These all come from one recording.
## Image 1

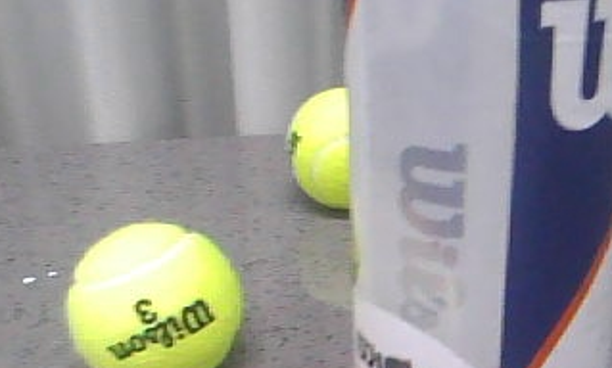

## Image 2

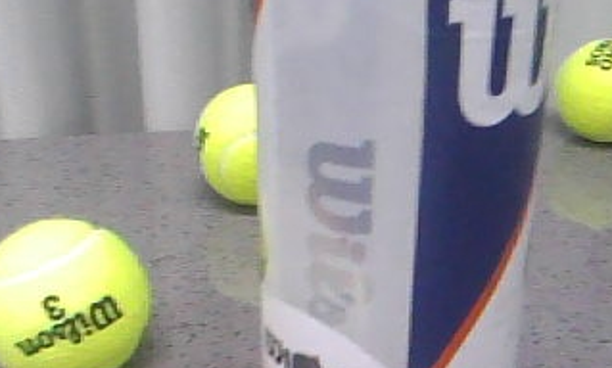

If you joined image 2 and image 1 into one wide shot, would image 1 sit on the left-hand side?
yes
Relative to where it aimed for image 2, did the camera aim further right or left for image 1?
left
